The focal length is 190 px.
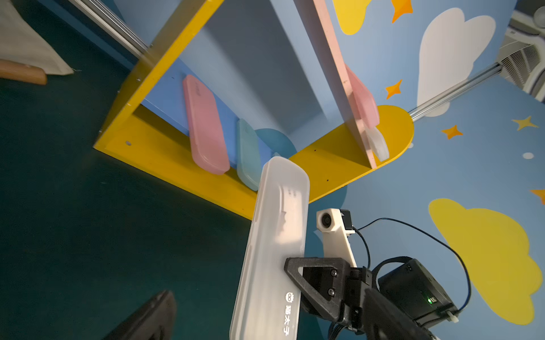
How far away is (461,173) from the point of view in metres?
0.673

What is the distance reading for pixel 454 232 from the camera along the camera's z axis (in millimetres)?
633

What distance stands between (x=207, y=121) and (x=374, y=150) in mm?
362

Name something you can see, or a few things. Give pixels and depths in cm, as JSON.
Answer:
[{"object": "white pencil case", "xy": [274, 235], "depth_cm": 22.7}]

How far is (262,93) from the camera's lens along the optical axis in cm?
62.1

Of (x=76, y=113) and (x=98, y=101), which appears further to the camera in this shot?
(x=98, y=101)

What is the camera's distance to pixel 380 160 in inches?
16.95

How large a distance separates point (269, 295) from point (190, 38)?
30.1 centimetres

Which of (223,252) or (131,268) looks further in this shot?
(223,252)

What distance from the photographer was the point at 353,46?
0.561 m

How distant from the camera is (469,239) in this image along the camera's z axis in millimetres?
610

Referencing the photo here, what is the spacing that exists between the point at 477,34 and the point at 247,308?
3.182 ft

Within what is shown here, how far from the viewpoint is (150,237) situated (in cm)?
34.6

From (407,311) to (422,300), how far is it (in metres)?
0.023

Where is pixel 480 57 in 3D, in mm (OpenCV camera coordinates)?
(736, -421, 666)

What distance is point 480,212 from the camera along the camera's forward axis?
0.616 meters

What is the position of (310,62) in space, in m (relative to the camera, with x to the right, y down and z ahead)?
(0.125, -0.345, 0.571)

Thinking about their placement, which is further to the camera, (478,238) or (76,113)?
(478,238)
